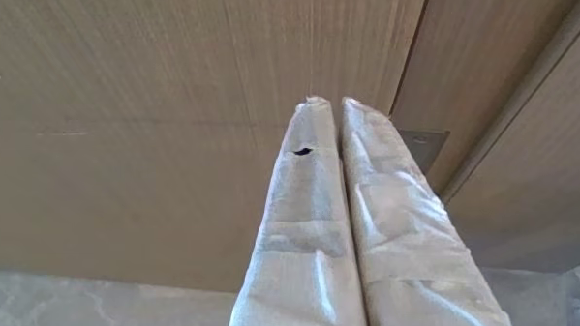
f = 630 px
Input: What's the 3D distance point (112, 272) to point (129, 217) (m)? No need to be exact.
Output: Roughly 0.19 metres.
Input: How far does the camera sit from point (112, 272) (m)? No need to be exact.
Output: Roughly 0.67 metres.
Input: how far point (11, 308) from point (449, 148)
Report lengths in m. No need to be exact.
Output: Roughly 0.54 metres.
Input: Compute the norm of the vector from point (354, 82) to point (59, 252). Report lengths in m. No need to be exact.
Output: Roughly 0.43 metres.
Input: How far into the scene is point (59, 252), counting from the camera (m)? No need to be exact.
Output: Roughly 0.62 metres.
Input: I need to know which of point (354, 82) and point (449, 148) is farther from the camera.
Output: Point (449, 148).
